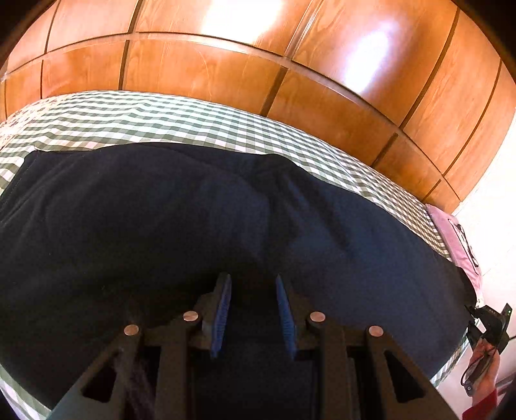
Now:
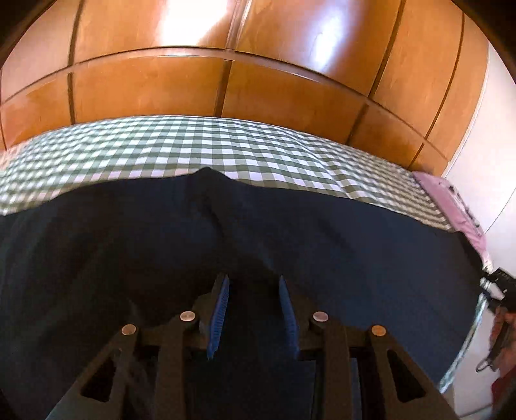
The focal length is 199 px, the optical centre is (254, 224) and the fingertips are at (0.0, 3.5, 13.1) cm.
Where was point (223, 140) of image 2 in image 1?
[272, 138]
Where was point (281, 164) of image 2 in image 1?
[321, 171]
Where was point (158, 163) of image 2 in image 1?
[217, 144]
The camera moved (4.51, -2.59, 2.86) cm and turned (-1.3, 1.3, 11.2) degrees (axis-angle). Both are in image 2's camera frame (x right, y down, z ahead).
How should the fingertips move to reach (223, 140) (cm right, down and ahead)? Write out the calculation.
In image 1: (272, 138)
Lens distortion: too large to triangulate
Depth by eye ≈ 29.9 cm
Right of the camera ≈ -5.0 cm
Down from the camera ≈ -13.6 cm
From the fingertips = (right, down, depth) - fingertips = (-5.0, -13.6, 29.9) - (0.0, 3.5, 13.1) = (-5.0, -17.1, 16.8) cm
Between the fingers? no
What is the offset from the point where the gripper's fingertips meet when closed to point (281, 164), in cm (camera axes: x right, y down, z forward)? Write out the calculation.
In image 1: (321, 171)
Lens distortion: too large to triangulate
Depth by eye ≈ 28.3 cm
Right of the camera ≈ 4.0 cm
Down from the camera ≈ -8.9 cm
From the fingertips = (right, down, depth) - fingertips = (4.0, -8.9, 28.3) - (0.0, 3.5, 13.1) = (4.0, -12.4, 15.2) cm
Between the fingers? no
